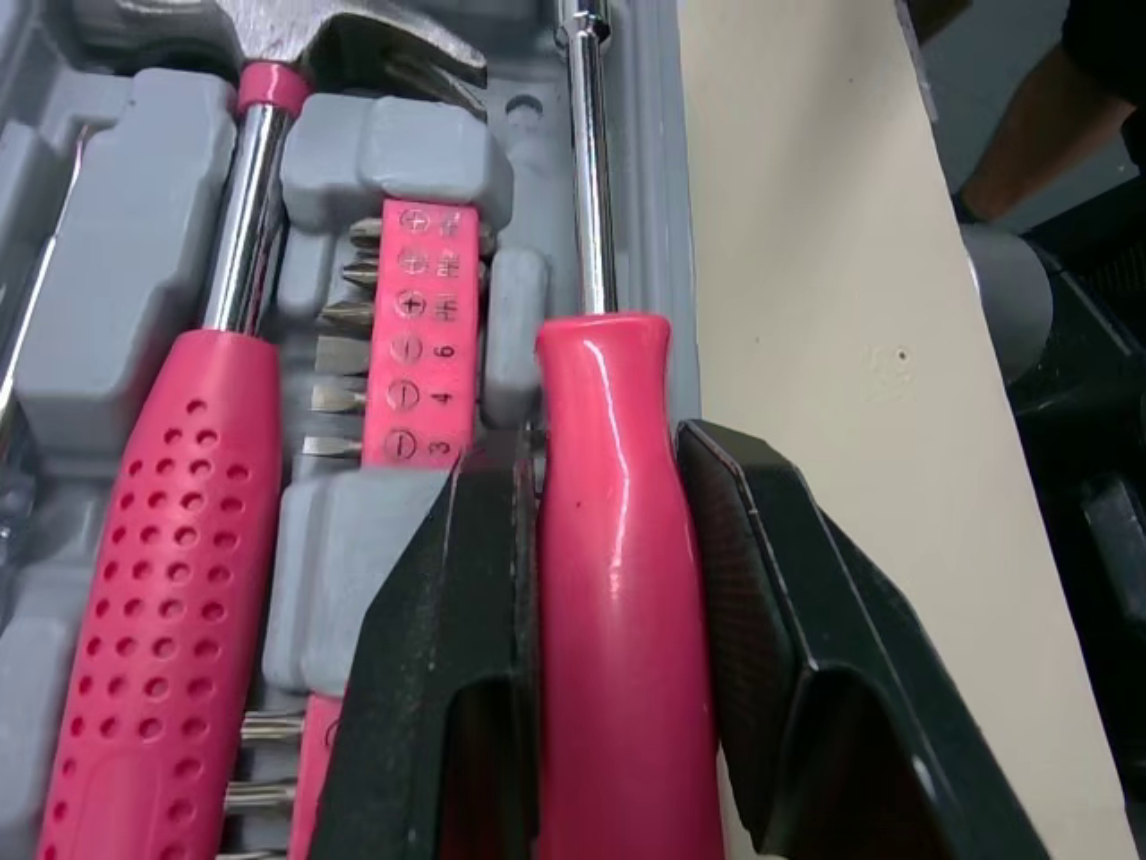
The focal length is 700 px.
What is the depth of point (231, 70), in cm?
12.3
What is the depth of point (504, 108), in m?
0.130
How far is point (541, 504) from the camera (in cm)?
8.7
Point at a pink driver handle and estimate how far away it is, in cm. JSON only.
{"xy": [169, 635], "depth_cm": 8.5}
